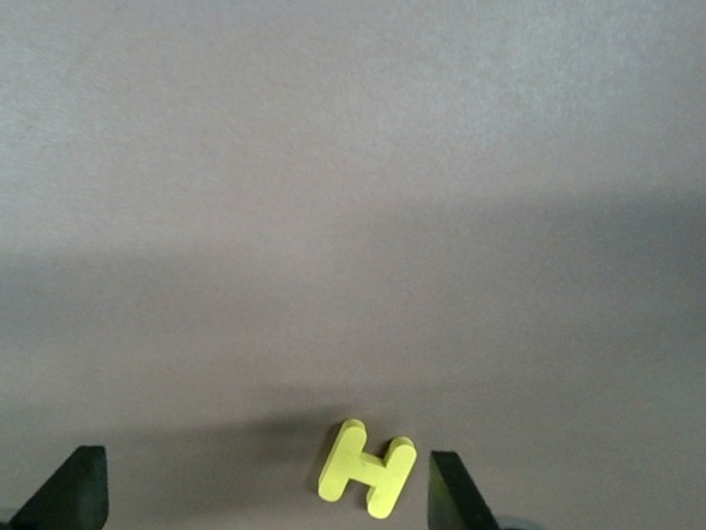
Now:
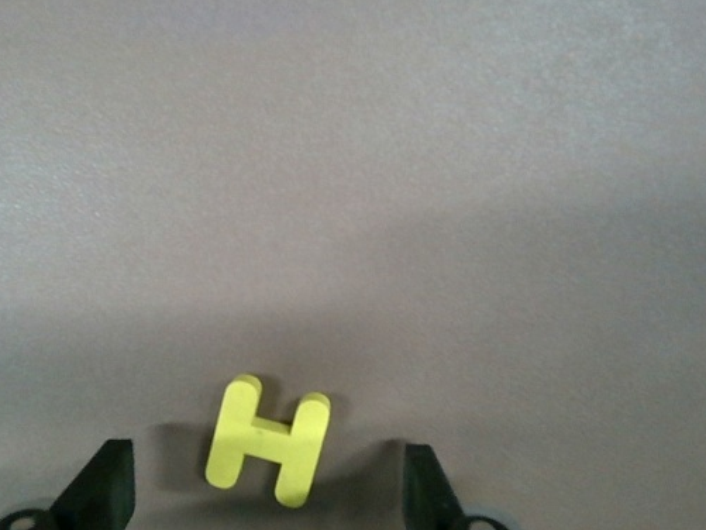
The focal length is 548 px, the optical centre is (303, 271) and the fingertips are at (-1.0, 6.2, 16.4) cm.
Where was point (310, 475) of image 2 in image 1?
[395, 497]
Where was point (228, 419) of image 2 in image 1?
[342, 452]
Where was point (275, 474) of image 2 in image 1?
[365, 493]
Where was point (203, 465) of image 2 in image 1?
[316, 482]
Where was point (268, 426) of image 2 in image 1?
[369, 459]
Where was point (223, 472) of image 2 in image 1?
[331, 490]
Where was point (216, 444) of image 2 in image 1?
[329, 469]
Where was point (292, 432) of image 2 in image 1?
[387, 465]
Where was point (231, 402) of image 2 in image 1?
[346, 441]
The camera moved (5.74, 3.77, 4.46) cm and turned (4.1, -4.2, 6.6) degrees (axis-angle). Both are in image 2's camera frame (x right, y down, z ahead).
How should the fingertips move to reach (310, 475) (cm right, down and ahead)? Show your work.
In image 1: (395, 497)
Lens distortion: small
Without the rotation = (395, 497) rotated by (-4.1, 4.2, -6.6) degrees = (470, 533)
Shift in x = 470 - 310 = 160 px
Pixels from centre = 470 - 303 = 167 px
Depth = (focal length · move right - pixels from centre · move ahead) / shift = (548 · 5.74 - 167 · 4.46) / 160 = (3145.52 - 744.82) / 160 = 2400.7 / 160 = 15.0 cm
Right of the camera = (x - centre x) · depth / focal length = (310 - 303) · 15.0 / 548 = 0.2 cm
Down from the camera = (y - centre y) · depth / focal length = (475 - 271) · 15.0 / 548 = 5.6 cm
Offset = (right, down, depth) - fingertips = (0.2, 5.6, 15.0) - (-1.0, 6.2, 16.4) = (1.2, -0.6, -1.4) cm
Would closing now pinch that exact spot? yes
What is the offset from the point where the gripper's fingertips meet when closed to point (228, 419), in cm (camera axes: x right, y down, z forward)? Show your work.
In image 1: (342, 452)
Lens distortion: small
Without the rotation = (342, 452) rotated by (-4.1, 4.2, -6.6) degrees = (408, 490)
Shift in x = 408 - 228 = 180 px
Pixels from centre = 408 - 303 = 105 px
Depth = (focal length · move right - pixels from centre · move ahead) / shift = (548 · 5.74 - 105 · 4.46) / 180 = (3145.52 - 468.3) / 180 = 2677.22 / 180 = 14.9 cm
Right of the camera = (x - centre x) · depth / focal length = (228 - 303) · 14.9 / 548 = -2.0 cm
Down from the camera = (y - centre y) · depth / focal length = (419 - 271) · 14.9 / 548 = 4.0 cm
Offset = (right, down, depth) - fingertips = (-2.0, 4.0, 14.9) - (-1.0, 6.2, 16.4) = (-1.0, -2.2, -1.5) cm
Would closing now pinch that exact spot? no
